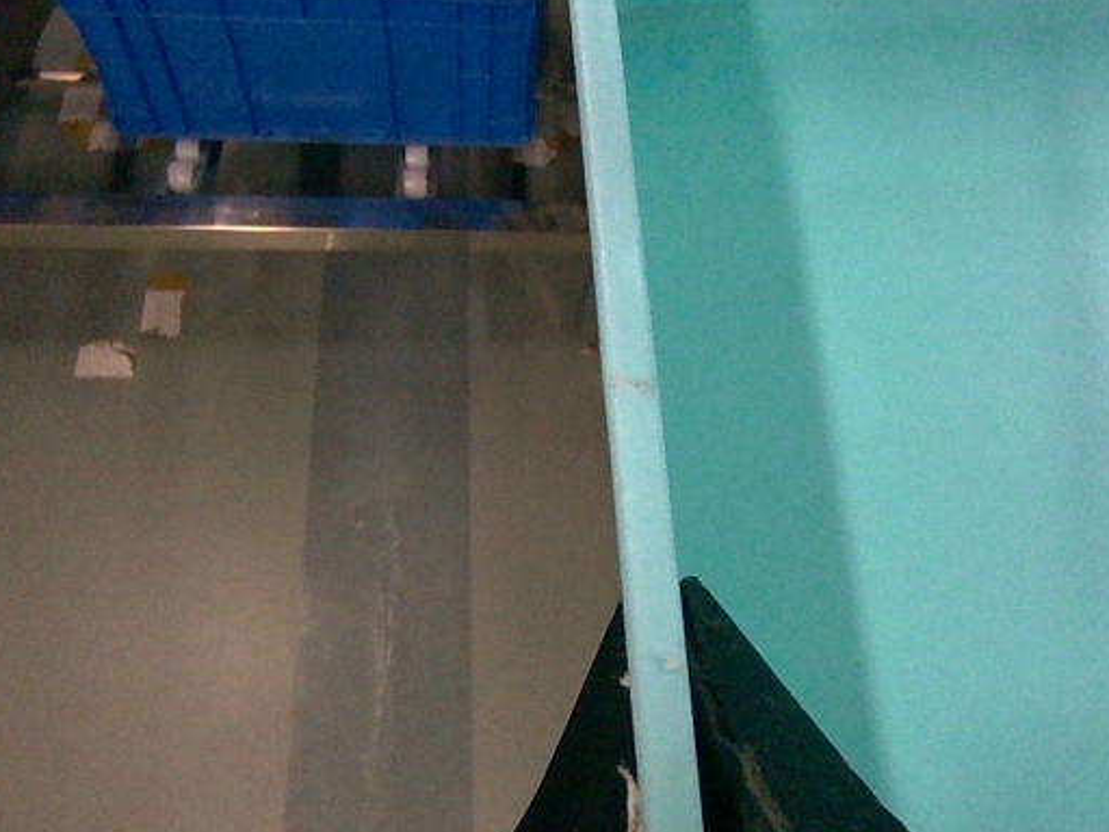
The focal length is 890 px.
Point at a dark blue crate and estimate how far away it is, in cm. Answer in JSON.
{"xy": [213, 31], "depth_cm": 75.3}
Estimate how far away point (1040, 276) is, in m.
0.176
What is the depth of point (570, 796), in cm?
6.7
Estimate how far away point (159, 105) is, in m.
0.819
